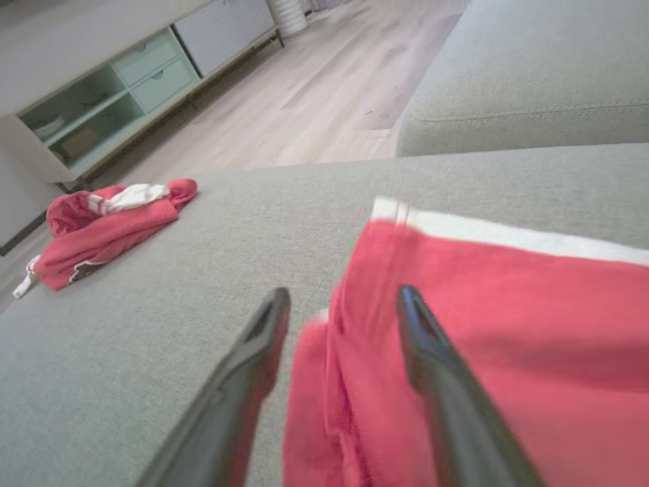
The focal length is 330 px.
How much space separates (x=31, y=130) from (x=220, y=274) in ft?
6.74

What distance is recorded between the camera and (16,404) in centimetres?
28.2

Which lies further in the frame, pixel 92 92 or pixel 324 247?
pixel 92 92

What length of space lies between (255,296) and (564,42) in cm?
49.5

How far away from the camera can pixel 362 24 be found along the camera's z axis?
8.126 ft

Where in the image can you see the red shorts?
(547, 325)

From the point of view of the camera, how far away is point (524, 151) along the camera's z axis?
27.9 centimetres

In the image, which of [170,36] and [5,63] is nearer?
[5,63]

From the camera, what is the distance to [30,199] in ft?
6.09

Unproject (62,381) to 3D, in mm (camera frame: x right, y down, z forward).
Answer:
(-221, 116, 274)

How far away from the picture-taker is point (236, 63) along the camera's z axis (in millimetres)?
2958

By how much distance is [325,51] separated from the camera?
2310 mm

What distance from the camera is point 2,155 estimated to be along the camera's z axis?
174.4 centimetres

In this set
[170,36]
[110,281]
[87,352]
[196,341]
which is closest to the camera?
[196,341]

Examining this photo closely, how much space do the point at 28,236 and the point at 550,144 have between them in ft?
7.89

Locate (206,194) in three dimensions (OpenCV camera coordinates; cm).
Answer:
(-15.2, -6.3, 44.3)

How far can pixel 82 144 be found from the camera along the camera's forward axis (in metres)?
1.94

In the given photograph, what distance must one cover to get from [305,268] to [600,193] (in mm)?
205
